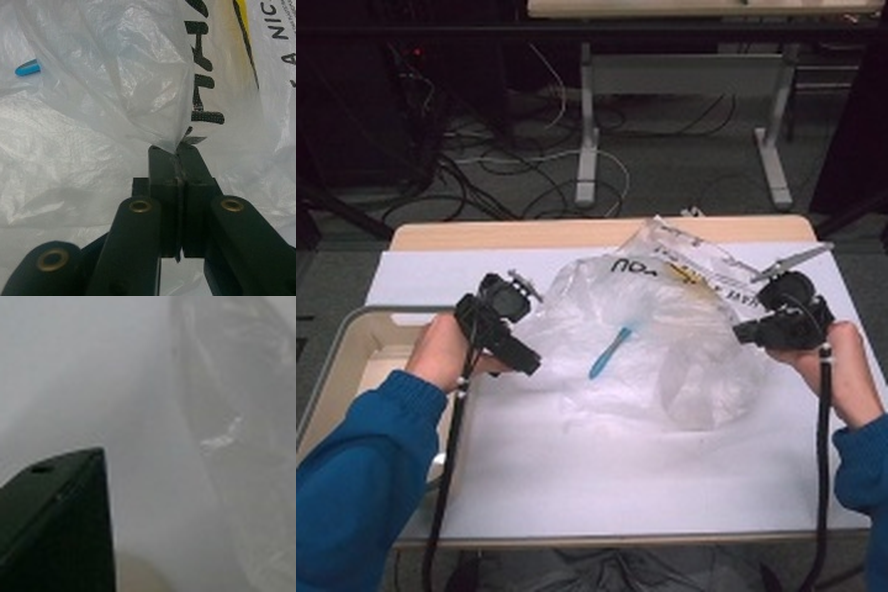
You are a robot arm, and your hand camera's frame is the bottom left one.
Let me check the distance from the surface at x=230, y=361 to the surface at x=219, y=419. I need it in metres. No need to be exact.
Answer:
0.02
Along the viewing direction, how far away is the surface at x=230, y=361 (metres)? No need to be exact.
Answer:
0.21
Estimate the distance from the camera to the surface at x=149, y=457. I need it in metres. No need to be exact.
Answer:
0.22
